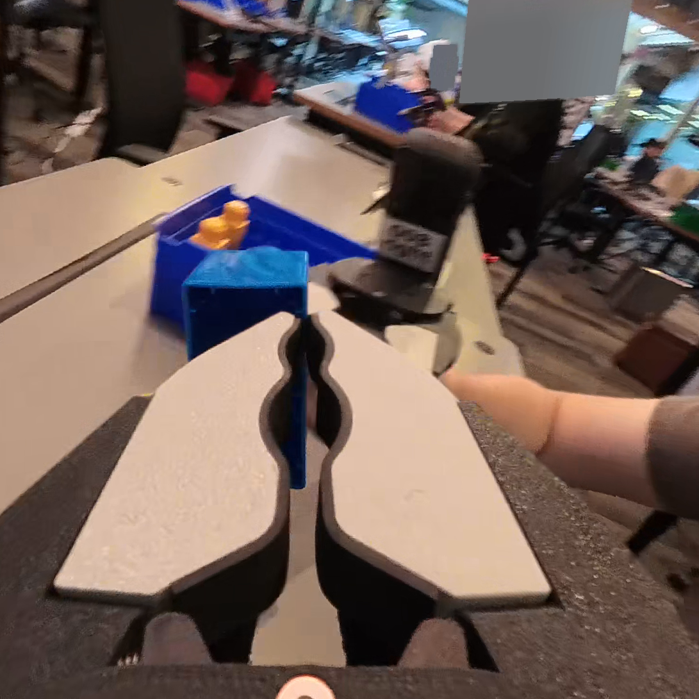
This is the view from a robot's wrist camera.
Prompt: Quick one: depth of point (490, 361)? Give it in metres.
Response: It's about 0.805 m away.

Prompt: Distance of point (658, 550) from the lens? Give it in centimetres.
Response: It's about 190.5 cm away.

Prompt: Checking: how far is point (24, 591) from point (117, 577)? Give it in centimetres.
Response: I get 1.1 cm.

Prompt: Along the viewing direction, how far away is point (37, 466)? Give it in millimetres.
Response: Depth: 343 mm.

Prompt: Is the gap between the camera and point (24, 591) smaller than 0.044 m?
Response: no

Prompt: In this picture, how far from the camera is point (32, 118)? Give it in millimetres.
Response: Point (32, 118) sits about 2674 mm away.

